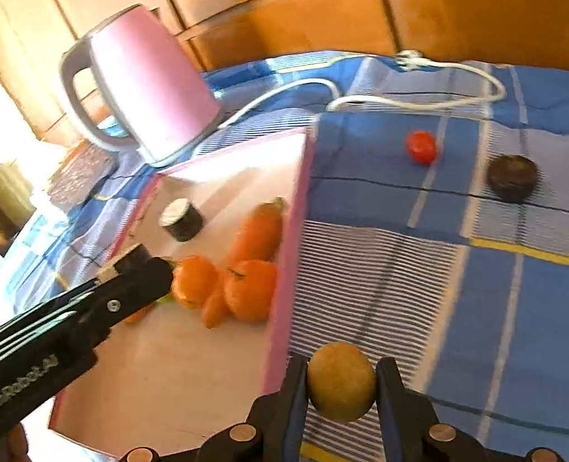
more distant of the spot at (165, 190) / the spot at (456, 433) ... the spot at (165, 190)
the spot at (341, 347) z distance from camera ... 4.2 inches
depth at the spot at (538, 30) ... 11.3 inches
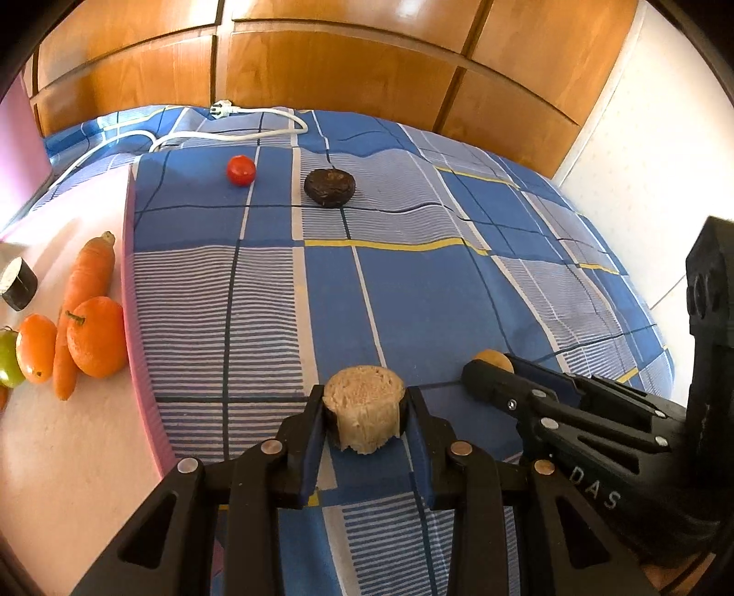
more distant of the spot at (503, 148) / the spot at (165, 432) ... the spot at (503, 148)
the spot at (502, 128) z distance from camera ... 16.5 inches
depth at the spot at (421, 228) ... 8.7 inches
